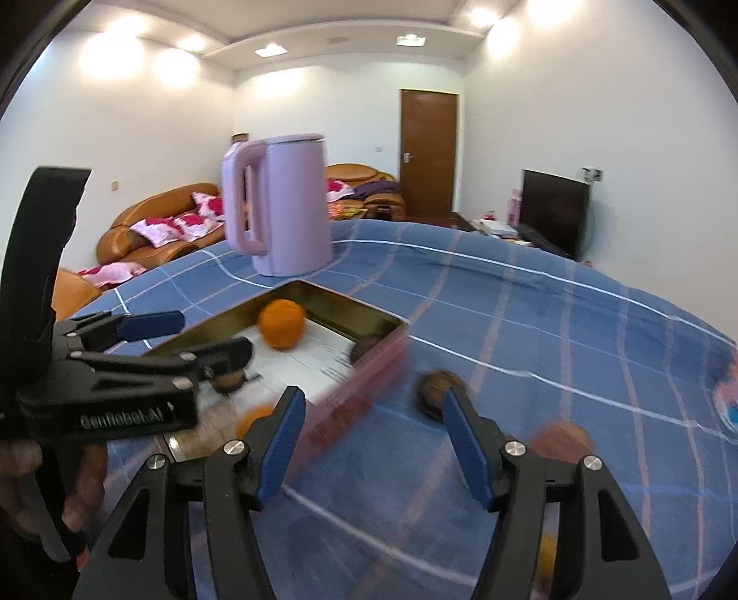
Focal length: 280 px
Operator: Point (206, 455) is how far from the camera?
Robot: 0.158 m.
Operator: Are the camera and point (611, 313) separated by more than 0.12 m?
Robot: Yes.
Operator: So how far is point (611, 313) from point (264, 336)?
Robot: 0.417 m.
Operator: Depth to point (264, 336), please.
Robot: 0.257 m.
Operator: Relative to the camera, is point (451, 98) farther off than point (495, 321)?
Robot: Yes.
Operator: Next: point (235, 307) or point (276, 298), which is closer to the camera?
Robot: Point (235, 307).
